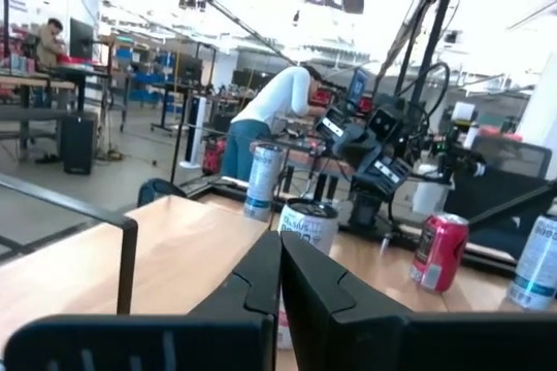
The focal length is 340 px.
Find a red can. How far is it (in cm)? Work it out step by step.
Pixel: (445, 235)
Edge pixels: (427, 287), (451, 214)
Span in the image = sqrt((451 - 427)**2 + (287 - 214)**2) = 77 px
True span ~ 12.5 cm
Depth = focal length * true span / span in the image = 340 * 12.5 / 77 = 55.2 cm
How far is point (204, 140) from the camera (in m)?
3.837
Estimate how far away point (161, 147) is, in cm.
502.9
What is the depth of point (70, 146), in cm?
336.5
